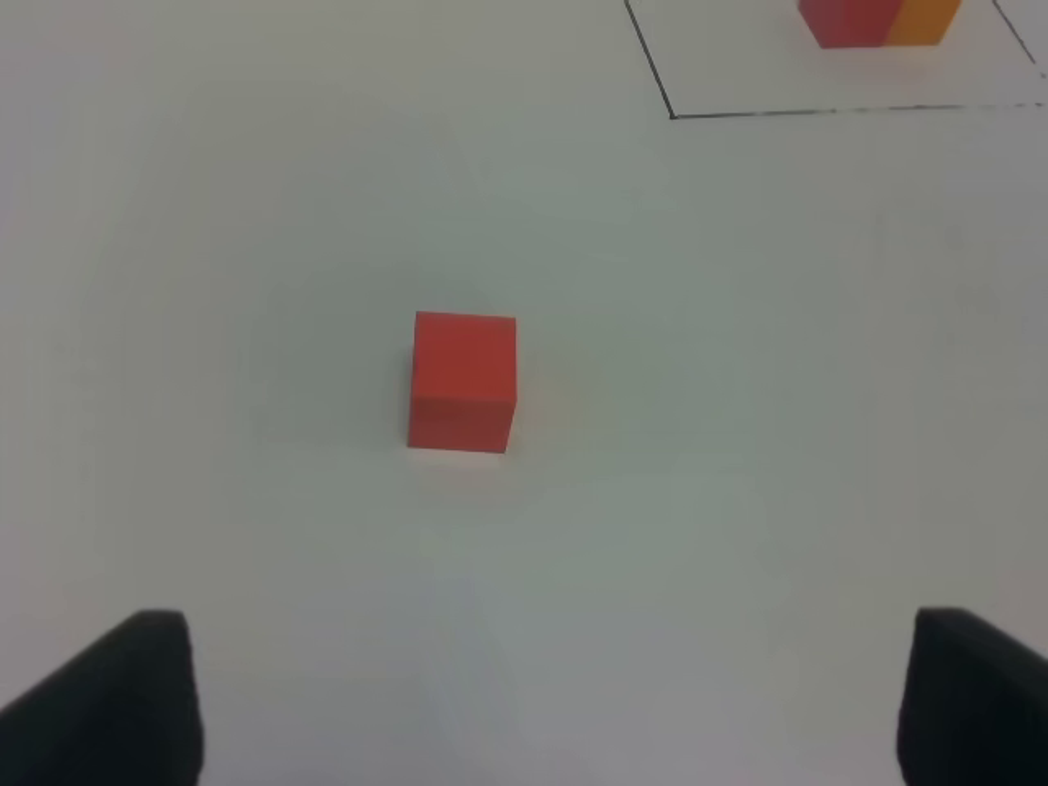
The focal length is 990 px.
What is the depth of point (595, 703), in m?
0.353
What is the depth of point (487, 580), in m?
0.373
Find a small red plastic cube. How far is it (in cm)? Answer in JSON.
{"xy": [464, 369], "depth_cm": 37.5}
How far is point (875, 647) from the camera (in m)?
0.380
